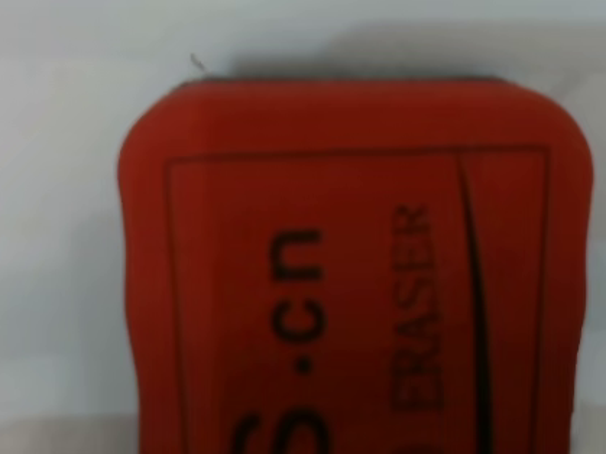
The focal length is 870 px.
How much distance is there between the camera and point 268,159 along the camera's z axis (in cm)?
10.7

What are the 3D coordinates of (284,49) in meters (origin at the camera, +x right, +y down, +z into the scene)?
(-0.003, -0.025, 0.128)

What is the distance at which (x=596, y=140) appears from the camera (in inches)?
5.18

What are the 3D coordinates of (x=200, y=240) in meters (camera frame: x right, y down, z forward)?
(-0.013, 0.002, 0.109)

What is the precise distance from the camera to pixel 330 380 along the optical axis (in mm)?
112

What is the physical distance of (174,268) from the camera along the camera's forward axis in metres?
0.110

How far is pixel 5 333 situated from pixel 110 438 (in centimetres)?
2.3

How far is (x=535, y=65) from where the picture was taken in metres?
0.129

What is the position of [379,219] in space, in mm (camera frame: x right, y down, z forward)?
(10, -1, 109)

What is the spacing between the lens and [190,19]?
0.416 ft

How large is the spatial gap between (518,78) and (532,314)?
38 millimetres

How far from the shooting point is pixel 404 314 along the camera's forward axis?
0.110 m

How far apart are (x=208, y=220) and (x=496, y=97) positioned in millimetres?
39

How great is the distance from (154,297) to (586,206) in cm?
5.6

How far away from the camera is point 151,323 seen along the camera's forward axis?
0.111 meters

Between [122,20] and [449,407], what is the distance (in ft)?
0.231

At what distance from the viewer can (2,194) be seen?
13.1 centimetres
